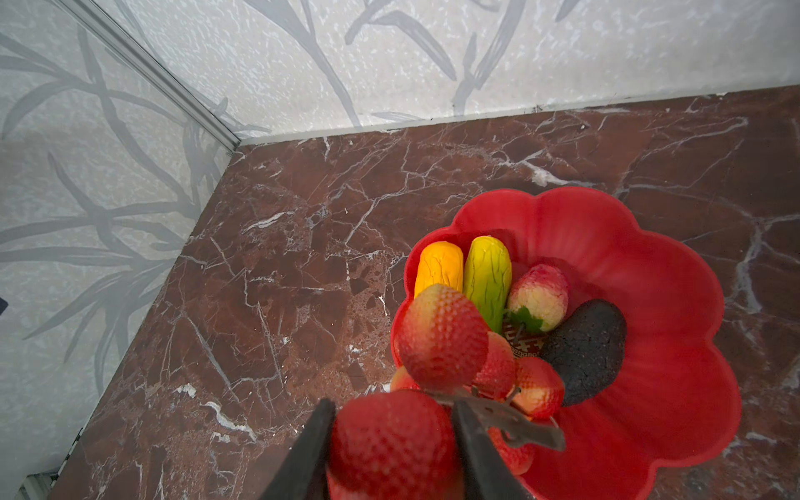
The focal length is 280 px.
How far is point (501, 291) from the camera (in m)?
0.269
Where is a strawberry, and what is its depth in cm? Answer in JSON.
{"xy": [443, 341], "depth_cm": 10.1}
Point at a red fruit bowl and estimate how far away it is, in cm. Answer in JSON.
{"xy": [662, 419], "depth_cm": 20.1}
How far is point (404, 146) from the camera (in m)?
0.460
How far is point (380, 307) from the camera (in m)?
0.362
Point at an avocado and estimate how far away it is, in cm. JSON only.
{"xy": [584, 346], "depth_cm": 21.9}
